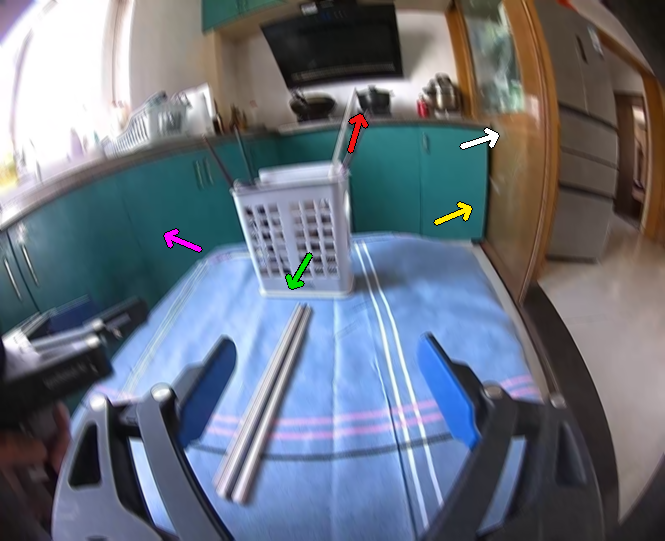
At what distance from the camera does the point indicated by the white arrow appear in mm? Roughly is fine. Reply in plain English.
From the viewpoint of this photo, the point indicated by the white arrow is 1047 mm away.
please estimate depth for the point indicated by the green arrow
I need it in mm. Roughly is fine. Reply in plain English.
The point indicated by the green arrow sits 352 mm from the camera.
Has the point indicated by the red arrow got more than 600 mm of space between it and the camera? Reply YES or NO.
YES
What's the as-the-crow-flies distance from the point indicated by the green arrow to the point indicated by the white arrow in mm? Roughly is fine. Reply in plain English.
As the crow flies, the point indicated by the green arrow to the point indicated by the white arrow is 1428 mm.
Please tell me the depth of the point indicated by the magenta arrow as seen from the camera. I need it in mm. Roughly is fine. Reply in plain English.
The range from the camera to the point indicated by the magenta arrow is 701 mm.
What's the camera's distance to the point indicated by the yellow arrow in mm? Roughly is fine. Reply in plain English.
The z-distance from the camera to the point indicated by the yellow arrow is 1357 mm.
